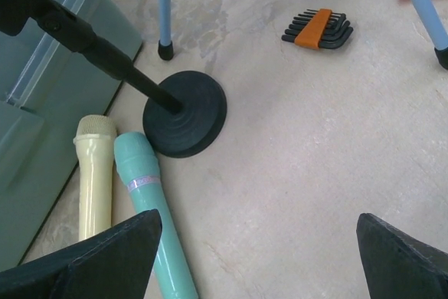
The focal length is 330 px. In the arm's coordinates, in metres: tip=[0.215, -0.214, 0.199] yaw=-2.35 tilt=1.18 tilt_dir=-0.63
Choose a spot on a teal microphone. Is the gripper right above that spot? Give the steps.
Teal microphone: at (170, 256)
Where the gripper would land: (327, 247)
Error right in the image: about -0.154 m
Error up in the image: about -0.009 m
Image right, in the arm's axes = (cos(yaw), sin(yaw)) = (cos(-2.35), sin(-2.35)) = (-0.703, -0.711)
Image up, in the arm's axes = (-sin(yaw), cos(yaw)) = (0.711, -0.703)
Move = error right * image right + error up * image up = -0.154 * (-0.703, -0.711) + (-0.009) * (0.711, -0.703) = (0.102, 0.116) m
Target = tip + move = (0.215, -0.214) + (0.102, 0.116) = (0.317, -0.098) m
Distance to move = sqrt(0.102^2 + 0.116^2) = 0.154 m
Lined up (within 0.02 m)? 0.154 >= 0.02, so no
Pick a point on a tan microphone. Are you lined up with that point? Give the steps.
Tan microphone: at (94, 174)
Where the gripper would land: (327, 247)
Error right in the image: about -0.263 m
Error up in the image: about 0.084 m
Image right, in the arm's axes = (cos(yaw), sin(yaw)) = (cos(-2.35), sin(-2.35)) = (-0.703, -0.711)
Image up, in the arm's axes = (-sin(yaw), cos(yaw)) = (0.711, -0.703)
Move = error right * image right + error up * image up = -0.263 * (-0.703, -0.711) + 0.084 * (0.711, -0.703) = (0.245, 0.128) m
Target = tip + move = (0.215, -0.214) + (0.245, 0.128) = (0.460, -0.086) m
Distance to move = sqrt(0.245^2 + 0.128^2) = 0.276 m
Lined up (within 0.02 m)? 0.276 >= 0.02, so no
